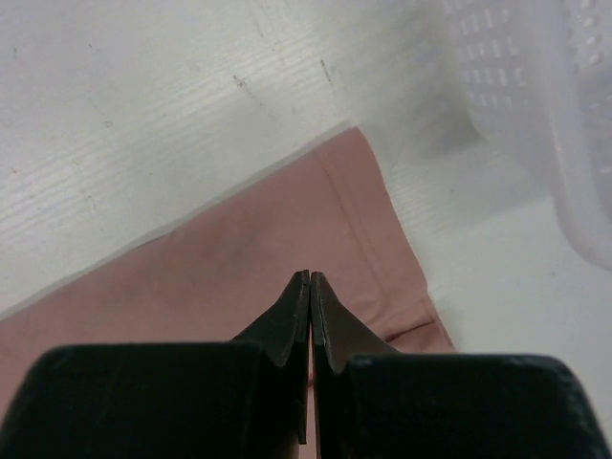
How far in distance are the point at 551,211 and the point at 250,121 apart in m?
0.19

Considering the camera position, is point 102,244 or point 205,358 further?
point 102,244

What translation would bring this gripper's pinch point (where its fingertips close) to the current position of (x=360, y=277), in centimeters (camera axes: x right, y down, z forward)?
(3.0, 0.7, 7.6)

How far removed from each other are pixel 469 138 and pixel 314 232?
0.336 feet

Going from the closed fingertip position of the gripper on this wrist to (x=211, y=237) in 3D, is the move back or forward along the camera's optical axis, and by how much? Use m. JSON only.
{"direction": "forward", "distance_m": 0.054}

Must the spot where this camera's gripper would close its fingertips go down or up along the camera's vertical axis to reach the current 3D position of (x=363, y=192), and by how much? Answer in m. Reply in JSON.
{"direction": "up", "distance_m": 0.041}

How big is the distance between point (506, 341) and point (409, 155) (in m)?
0.15

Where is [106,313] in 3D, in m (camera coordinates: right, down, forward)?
(-0.115, 0.043, 0.207)

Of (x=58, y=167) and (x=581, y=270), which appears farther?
(x=581, y=270)

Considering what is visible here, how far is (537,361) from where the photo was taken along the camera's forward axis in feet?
0.11

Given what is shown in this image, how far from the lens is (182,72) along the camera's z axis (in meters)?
0.18

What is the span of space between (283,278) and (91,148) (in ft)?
0.39

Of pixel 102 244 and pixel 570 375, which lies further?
pixel 102 244

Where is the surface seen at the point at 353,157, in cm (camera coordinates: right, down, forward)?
(2.1, -4.1, 19.8)

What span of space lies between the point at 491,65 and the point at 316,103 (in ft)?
0.28

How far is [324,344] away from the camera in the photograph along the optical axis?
0.254 ft

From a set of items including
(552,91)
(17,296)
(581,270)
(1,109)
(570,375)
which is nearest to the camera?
(570,375)

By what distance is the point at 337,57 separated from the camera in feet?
0.62

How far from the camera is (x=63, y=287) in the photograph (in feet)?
0.66

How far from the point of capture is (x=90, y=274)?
0.20m

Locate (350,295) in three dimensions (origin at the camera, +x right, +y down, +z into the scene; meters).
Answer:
(0.022, 0.036, 0.227)

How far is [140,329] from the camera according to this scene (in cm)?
21.3

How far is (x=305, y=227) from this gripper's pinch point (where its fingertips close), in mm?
64

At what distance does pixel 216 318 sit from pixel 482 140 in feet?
0.60

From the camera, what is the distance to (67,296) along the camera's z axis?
0.659ft

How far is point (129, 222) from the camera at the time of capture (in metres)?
0.20

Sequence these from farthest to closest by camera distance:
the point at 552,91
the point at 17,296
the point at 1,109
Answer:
the point at 17,296, the point at 1,109, the point at 552,91
